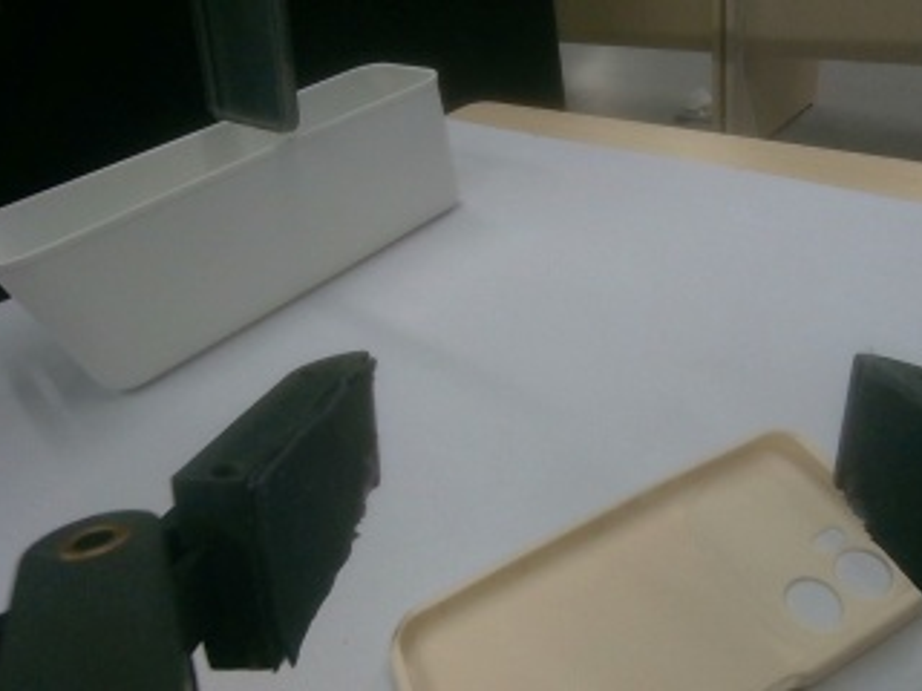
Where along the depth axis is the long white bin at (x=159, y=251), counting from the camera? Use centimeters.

33.4 centimeters.

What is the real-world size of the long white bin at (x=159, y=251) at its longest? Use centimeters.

close to 25.9 centimeters

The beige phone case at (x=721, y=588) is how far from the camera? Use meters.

Close to 0.210 meters.

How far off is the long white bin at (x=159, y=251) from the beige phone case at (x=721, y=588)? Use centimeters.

About 32.3 centimeters, straight-line.

